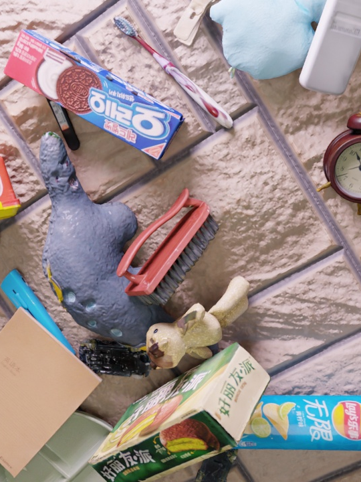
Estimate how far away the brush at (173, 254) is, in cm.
72.9
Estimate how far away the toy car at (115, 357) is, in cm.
82.6
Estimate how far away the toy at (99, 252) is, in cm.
76.4
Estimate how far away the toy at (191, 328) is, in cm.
74.4
